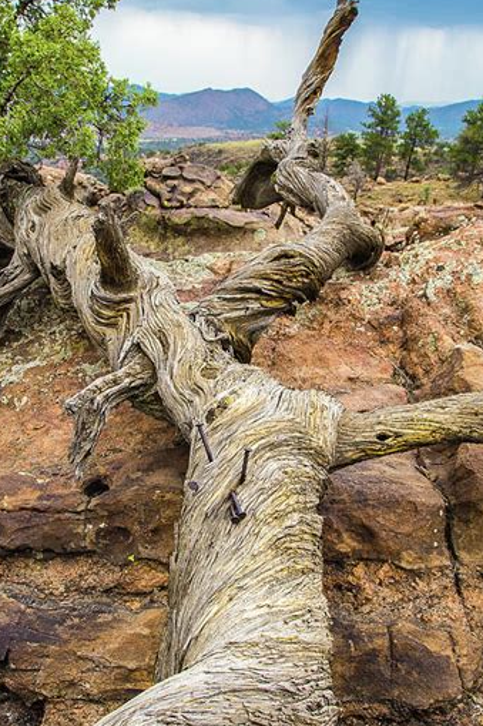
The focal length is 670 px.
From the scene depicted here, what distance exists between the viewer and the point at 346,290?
8697 mm

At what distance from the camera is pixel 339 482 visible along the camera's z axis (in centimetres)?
556

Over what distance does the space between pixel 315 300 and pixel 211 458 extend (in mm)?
4470

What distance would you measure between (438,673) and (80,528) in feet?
9.45

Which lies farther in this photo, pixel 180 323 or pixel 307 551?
pixel 180 323

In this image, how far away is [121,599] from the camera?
16.7 feet

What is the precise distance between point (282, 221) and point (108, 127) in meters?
4.11

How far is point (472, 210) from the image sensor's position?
34.6 feet

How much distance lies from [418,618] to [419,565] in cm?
43

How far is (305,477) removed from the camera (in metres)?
4.28

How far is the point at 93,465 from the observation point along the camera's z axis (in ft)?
19.6

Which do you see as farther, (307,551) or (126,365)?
(126,365)

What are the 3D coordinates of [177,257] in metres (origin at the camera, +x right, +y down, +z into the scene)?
(-1.06, -1.74, 11.12)

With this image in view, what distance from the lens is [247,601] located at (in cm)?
337

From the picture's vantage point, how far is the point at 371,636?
4665 mm

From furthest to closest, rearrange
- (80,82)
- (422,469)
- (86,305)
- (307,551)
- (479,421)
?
(80,82), (86,305), (422,469), (479,421), (307,551)

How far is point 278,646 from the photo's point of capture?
3058 mm

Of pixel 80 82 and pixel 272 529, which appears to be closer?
pixel 272 529

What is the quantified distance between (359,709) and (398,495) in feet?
5.34

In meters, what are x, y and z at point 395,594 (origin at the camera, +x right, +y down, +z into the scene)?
(1.13, 1.69, 4.98)

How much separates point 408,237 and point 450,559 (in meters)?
5.89

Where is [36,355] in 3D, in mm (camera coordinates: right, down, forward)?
(-2507, -87, 8110)

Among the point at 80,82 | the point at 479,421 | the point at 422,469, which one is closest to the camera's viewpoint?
the point at 479,421
